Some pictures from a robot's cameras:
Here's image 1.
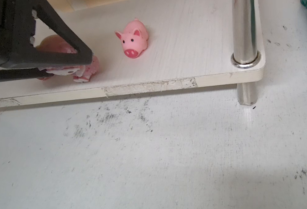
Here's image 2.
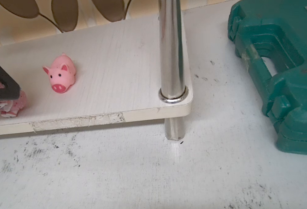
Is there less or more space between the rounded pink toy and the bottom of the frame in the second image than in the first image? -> Less.
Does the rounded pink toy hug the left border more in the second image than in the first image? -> Yes.
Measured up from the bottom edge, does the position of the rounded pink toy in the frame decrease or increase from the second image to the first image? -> Increase.
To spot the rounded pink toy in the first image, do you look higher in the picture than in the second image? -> Yes.
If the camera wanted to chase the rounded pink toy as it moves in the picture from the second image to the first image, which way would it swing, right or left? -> Right.
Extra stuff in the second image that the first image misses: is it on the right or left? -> Right.
